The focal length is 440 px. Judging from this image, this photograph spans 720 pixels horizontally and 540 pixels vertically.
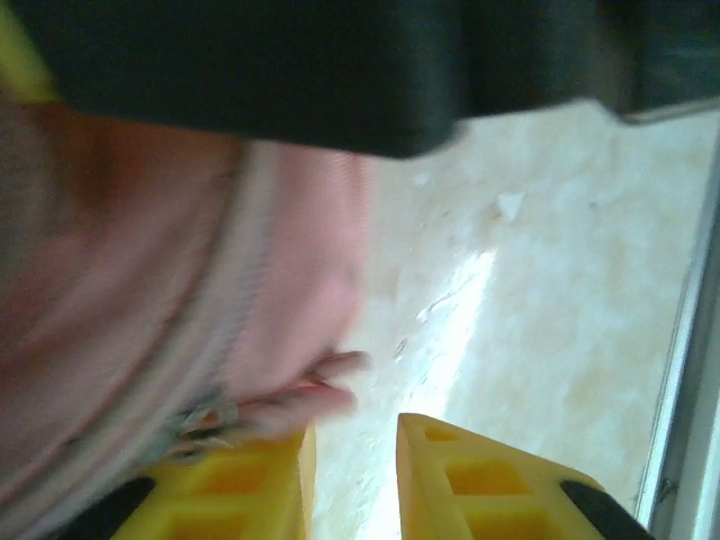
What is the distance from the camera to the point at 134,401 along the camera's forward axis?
6.2 cm

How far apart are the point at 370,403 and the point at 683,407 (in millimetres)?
152

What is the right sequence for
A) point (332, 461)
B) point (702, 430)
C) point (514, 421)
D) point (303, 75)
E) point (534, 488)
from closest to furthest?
point (303, 75) < point (534, 488) < point (332, 461) < point (514, 421) < point (702, 430)

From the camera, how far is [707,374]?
0.210 m

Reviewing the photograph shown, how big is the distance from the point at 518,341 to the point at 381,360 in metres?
0.061

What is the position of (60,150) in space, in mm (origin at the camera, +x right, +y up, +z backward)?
(-45, 19, -67)

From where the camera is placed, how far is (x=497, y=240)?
0.624ft

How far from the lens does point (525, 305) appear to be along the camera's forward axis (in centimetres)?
18.9

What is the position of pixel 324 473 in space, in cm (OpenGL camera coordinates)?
(-1.0, -7.1, -15.8)

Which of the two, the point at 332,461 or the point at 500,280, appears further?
the point at 500,280

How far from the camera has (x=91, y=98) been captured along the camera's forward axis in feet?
0.123

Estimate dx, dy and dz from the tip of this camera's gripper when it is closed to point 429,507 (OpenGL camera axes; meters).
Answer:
(0.010, 0.001, 0.031)

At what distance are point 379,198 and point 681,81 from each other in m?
0.142

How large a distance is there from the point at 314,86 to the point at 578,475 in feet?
0.219

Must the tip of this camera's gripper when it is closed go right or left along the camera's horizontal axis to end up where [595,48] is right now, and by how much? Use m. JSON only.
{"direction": "right", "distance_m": 0.021}

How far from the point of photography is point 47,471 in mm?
57

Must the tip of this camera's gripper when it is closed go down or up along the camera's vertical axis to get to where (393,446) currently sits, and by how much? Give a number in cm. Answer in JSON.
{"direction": "down", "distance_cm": 3.0}

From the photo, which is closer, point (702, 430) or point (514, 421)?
point (514, 421)

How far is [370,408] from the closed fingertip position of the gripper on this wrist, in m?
0.074

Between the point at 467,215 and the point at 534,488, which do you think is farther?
the point at 467,215

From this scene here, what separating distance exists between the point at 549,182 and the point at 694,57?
0.581 ft

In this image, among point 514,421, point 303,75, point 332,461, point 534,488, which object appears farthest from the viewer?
point 514,421

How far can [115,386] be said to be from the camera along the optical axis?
0.061 meters

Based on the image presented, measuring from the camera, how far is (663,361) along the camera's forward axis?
20.4 cm

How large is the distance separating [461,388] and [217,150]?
141 mm

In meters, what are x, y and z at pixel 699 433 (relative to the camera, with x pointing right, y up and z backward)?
(0.162, -0.075, -0.205)

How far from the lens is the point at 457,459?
0.071 metres
